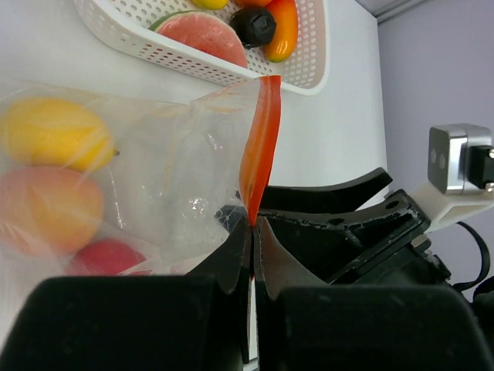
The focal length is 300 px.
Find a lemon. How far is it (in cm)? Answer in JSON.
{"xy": [45, 131], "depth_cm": 26.7}
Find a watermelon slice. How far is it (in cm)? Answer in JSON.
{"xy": [194, 28], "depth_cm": 35.4}
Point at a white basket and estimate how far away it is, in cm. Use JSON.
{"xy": [119, 22], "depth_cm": 25.1}
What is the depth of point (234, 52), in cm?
39.8
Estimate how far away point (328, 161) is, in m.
0.578
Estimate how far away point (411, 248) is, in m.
0.173
